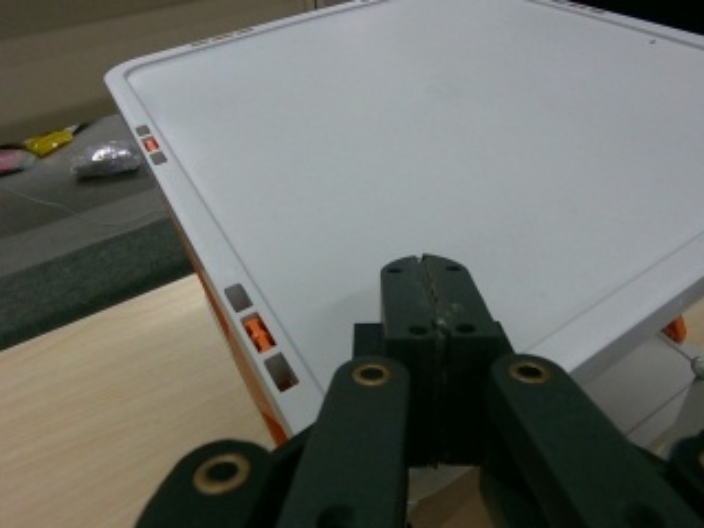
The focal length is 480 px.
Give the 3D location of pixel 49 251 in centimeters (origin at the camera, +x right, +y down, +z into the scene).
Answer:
(-93.2, -3.7, 152.6)

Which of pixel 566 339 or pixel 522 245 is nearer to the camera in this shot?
pixel 566 339

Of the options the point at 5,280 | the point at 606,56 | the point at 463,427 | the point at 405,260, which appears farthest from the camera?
the point at 5,280

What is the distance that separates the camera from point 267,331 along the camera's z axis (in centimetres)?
11.3

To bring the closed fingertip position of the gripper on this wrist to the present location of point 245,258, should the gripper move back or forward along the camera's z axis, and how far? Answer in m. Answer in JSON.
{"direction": "forward", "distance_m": 0.020}

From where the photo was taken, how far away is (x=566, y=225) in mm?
130

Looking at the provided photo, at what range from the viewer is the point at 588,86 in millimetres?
187

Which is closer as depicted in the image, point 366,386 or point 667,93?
point 366,386

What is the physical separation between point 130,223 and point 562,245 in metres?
1.668

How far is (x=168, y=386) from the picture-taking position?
0.313 meters

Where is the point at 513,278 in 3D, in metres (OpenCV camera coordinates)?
(0.035, 0.003, 0.102)

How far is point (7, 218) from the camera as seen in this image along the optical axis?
5.528 ft

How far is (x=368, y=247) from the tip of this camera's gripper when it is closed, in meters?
0.018

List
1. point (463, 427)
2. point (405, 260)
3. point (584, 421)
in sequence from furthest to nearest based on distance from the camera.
point (405, 260), point (463, 427), point (584, 421)

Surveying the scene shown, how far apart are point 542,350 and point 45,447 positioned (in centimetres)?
31.3

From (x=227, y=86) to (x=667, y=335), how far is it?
11.42 inches

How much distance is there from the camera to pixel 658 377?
0.869 feet

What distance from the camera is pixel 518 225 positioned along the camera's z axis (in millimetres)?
133

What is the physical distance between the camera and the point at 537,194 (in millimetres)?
142

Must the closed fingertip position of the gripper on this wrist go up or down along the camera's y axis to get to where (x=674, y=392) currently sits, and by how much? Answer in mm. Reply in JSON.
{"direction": "down", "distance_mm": 65}

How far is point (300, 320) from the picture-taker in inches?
4.08

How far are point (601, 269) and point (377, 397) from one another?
80mm

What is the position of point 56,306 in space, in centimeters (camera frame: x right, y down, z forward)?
(-79.5, 11.6, 133.0)

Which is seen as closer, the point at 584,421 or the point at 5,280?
the point at 584,421

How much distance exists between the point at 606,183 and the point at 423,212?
0.060 meters

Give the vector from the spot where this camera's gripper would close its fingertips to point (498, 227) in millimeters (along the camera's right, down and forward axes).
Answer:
(22, -17, 11)

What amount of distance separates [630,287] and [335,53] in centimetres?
18.9
